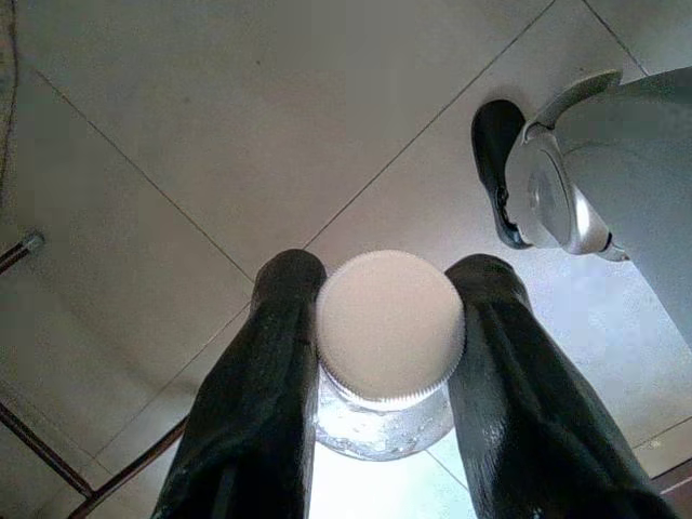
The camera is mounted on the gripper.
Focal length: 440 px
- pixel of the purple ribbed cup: No purple ribbed cup in view
